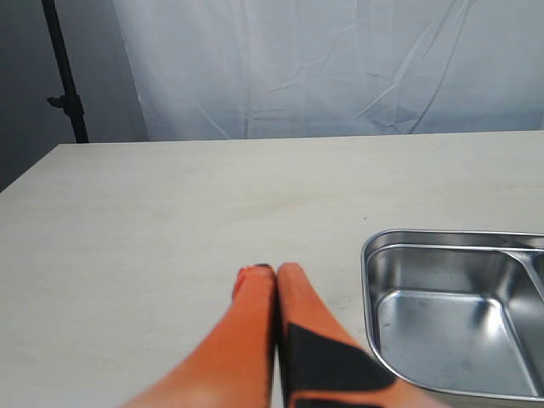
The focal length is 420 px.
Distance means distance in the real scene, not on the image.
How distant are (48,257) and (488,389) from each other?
0.430 meters

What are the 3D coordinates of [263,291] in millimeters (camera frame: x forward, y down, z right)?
(98, 25, -2)

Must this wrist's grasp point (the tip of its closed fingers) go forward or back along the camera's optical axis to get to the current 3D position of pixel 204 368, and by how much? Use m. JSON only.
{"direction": "back", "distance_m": 0.051}

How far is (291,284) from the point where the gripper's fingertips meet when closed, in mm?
21

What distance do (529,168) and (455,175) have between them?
99 mm

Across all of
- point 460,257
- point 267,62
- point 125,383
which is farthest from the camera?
point 267,62

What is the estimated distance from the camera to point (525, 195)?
19.92 inches

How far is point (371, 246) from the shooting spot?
13.59 inches

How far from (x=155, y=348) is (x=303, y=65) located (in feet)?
1.659

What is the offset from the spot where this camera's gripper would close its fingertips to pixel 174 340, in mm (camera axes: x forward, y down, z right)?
(233, 98, -82)

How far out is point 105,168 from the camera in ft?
2.061

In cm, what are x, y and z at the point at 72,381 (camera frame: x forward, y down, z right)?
(32.4, 15.0, -15.2)

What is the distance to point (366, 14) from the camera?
65.0 cm

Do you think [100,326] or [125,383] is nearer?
[125,383]

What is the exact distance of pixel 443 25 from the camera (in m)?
0.649

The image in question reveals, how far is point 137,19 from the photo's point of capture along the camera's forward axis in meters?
0.685

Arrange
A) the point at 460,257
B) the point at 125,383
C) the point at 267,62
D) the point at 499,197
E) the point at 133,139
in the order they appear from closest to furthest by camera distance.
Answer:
the point at 125,383 < the point at 460,257 < the point at 499,197 < the point at 267,62 < the point at 133,139

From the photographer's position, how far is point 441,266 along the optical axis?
36.8 cm

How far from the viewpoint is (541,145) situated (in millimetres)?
614

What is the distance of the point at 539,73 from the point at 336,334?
754mm

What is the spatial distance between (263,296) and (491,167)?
55.9 cm

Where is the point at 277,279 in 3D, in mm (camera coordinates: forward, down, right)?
(104, 23, 2)

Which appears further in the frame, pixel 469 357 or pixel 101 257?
pixel 101 257

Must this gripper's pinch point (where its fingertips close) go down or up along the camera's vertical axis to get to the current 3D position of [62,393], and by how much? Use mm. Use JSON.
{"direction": "down", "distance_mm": 124}

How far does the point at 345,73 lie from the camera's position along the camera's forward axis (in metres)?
0.697

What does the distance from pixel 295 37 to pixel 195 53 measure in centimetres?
17.0

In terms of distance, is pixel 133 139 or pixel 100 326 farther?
pixel 133 139
